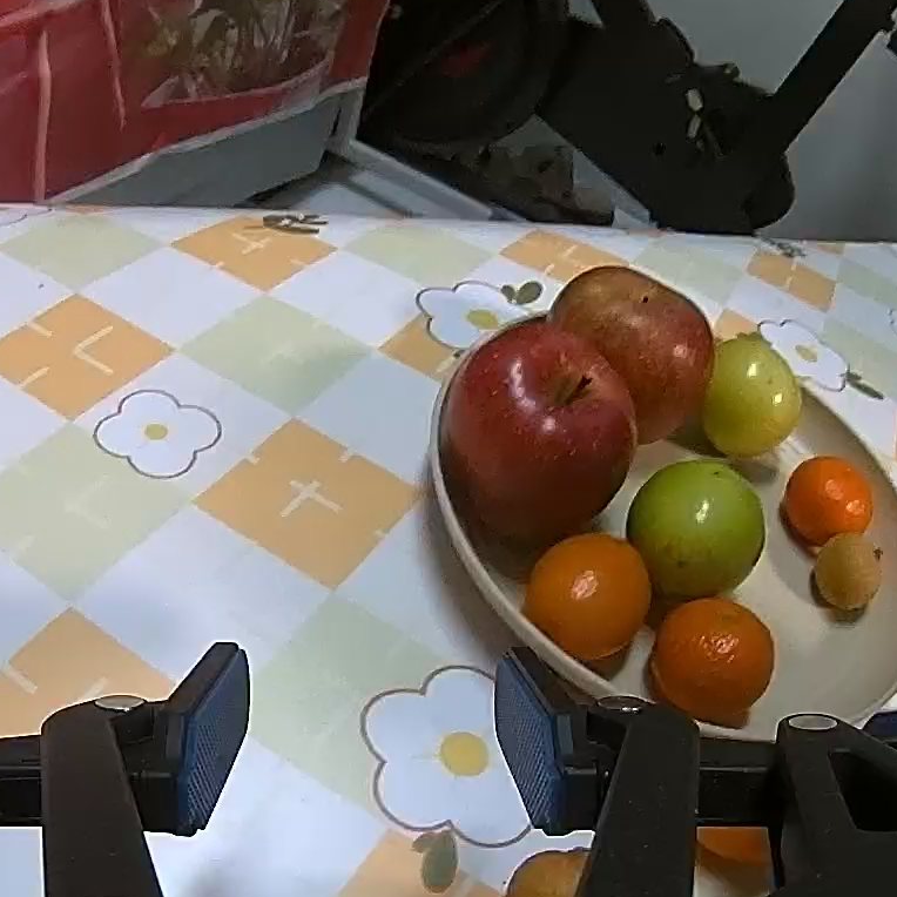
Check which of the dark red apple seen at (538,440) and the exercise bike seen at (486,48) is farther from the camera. The exercise bike
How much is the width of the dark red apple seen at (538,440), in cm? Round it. 6 centimeters
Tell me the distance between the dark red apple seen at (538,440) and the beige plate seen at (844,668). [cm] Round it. 14 centimeters
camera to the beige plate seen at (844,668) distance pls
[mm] 267 millimeters
